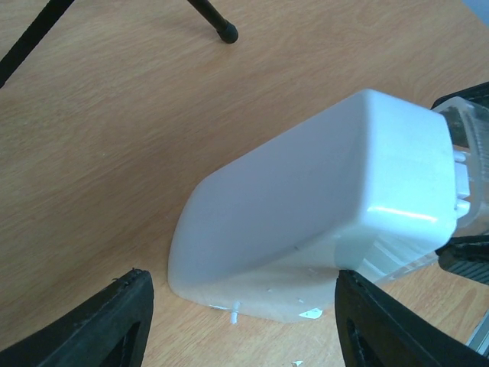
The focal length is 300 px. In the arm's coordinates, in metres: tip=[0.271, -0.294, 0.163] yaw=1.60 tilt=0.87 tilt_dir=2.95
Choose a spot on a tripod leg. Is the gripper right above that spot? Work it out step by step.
Tripod leg: at (226, 30)
Going straight down, the gripper lands at: (204, 294)
Offset right in the image ~ 0.010 m
Offset up in the image ~ 0.253 m
Image right, in the arm's axes = (cos(yaw), sin(yaw)) = (cos(1.60), sin(1.60)) = (-0.029, 1.000)
Image up, in the arm's axes = (-sin(yaw), cos(yaw)) = (-1.000, -0.029)
Move = offset right * image right + offset up * image up = 0.010 * (-0.029, 1.000) + 0.253 * (-1.000, -0.029) = (-0.253, 0.003) m
Target = tip + move = (0.271, -0.294) + (-0.253, 0.003) = (0.018, -0.291) m
Distance to move = sqrt((-0.253)**2 + 0.003**2) = 0.253 m
Lined up (within 0.02 m)? 0.253 >= 0.02, so no
